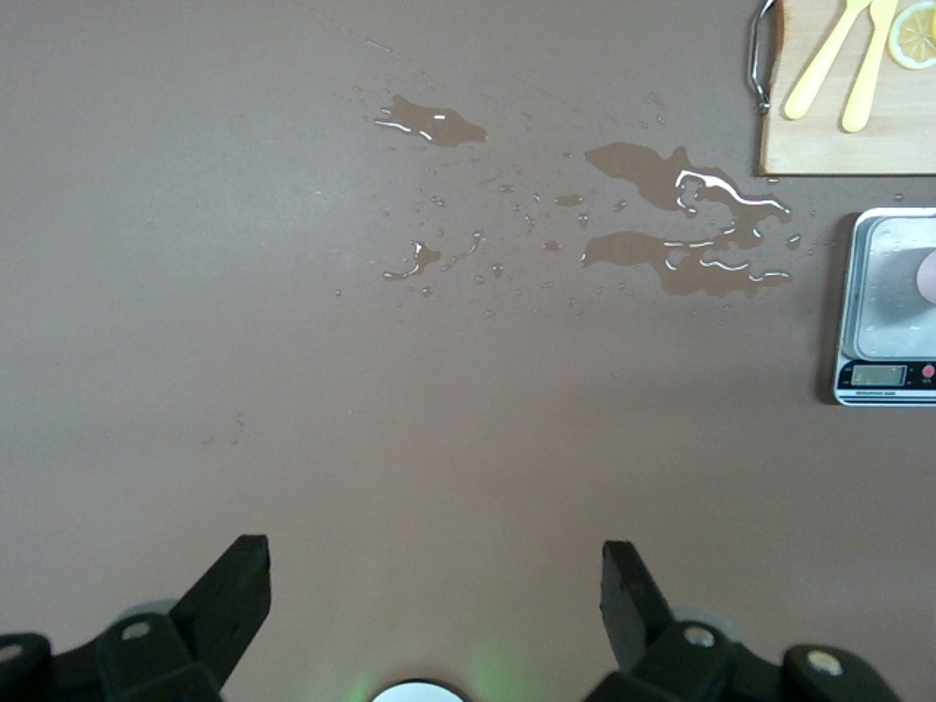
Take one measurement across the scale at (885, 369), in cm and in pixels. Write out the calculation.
True size ≈ 20.5 cm
Edges: (884, 208), (884, 405)
Size in pixels = 405 − 208 = 197 px
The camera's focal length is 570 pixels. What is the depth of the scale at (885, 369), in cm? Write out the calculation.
Depth = focal length × true size ÷ size in pixels = 570 × 20.5 ÷ 197 = 59.3 cm
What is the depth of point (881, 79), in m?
0.53
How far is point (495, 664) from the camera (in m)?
0.70
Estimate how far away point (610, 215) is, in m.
0.58
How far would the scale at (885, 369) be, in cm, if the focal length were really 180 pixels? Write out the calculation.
Depth = focal length × true size ÷ size in pixels = 180 × 20.5 ÷ 197 = 18.7 cm
